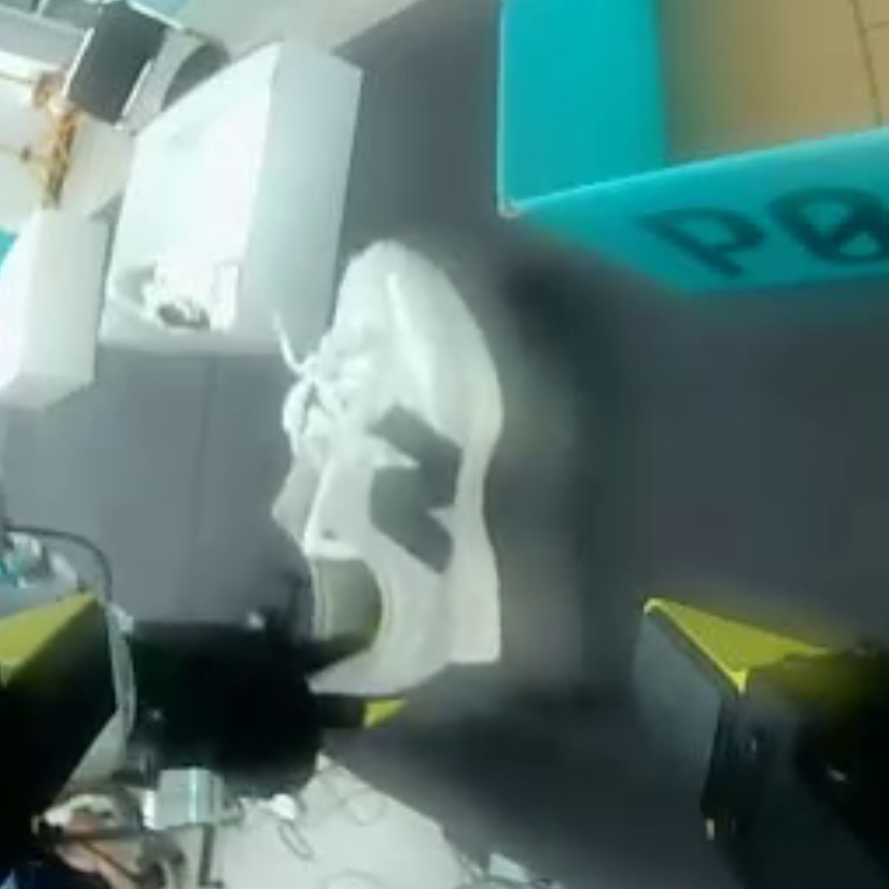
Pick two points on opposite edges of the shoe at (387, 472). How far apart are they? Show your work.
Actual size ≈ 28.3 cm
Opposite edges: (384, 695), (392, 244)
Apparent size = √((392 − 384)² + (695 − 244)²) = 451 px
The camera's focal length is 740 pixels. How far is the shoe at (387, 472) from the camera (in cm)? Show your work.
Depth = focal length × actual size ÷ apparent size = 740 × 28.3 ÷ 451 = 46.4 cm
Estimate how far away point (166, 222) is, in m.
0.90
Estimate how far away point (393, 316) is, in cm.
44.9
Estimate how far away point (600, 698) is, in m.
0.40
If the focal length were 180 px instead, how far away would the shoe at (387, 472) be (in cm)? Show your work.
Depth = focal length × actual size ÷ apparent size = 180 × 28.3 ÷ 451 = 11.3 cm
